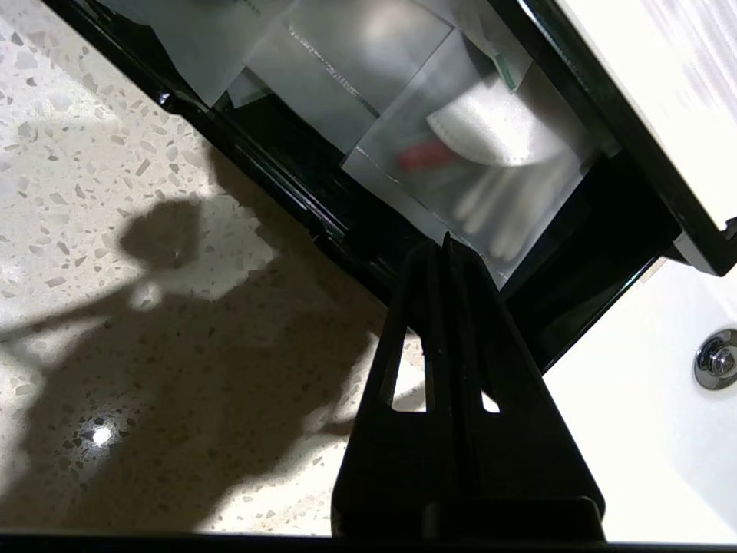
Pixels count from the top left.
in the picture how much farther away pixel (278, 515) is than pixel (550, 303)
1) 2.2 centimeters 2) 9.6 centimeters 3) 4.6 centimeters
3
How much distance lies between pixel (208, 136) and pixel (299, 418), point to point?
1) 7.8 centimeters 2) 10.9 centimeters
2
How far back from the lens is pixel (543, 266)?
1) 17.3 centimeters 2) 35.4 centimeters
1
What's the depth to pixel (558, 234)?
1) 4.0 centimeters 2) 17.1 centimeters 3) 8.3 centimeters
2
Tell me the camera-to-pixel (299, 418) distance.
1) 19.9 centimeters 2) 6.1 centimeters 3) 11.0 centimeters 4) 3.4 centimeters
1
